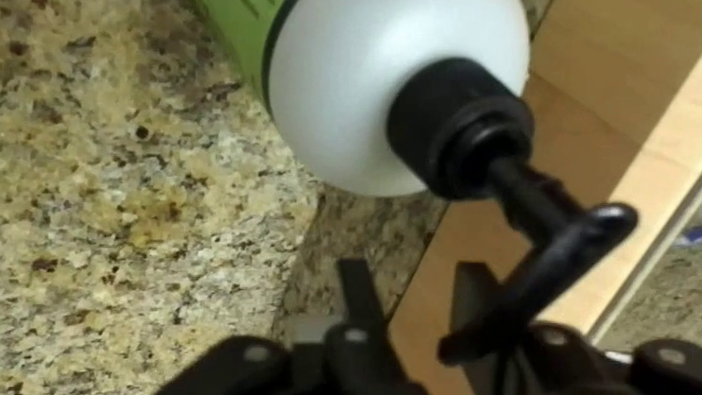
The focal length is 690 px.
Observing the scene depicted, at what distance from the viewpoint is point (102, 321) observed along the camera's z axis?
32.5 centimetres

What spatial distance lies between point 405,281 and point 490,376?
132 mm

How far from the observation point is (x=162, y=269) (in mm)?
322

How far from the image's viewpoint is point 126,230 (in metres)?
0.30

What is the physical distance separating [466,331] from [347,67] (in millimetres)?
58

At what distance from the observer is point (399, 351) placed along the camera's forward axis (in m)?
0.28

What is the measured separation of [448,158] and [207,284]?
231 millimetres

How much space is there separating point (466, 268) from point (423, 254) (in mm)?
103

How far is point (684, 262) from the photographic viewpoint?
1.710 ft

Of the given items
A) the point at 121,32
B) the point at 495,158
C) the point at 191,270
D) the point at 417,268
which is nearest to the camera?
the point at 495,158

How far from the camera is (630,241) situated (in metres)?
0.20

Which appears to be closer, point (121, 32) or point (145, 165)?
point (121, 32)

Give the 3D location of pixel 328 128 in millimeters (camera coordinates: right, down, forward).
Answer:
(-5, -15, 150)

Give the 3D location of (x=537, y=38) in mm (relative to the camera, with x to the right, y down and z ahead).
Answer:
(58, -50, 226)

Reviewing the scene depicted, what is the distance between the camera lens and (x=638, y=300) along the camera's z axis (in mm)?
527

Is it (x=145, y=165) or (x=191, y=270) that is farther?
(x=191, y=270)

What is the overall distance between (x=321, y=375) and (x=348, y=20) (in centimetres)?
7.1

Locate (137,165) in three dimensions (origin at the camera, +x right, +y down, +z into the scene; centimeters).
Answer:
(-9.0, -1.3, 28.5)

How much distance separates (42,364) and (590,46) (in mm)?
277

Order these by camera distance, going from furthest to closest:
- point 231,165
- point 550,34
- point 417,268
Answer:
point 231,165, point 417,268, point 550,34

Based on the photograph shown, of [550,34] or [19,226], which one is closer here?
[550,34]

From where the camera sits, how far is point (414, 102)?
0.14 m

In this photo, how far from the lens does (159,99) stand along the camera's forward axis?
0.892 ft
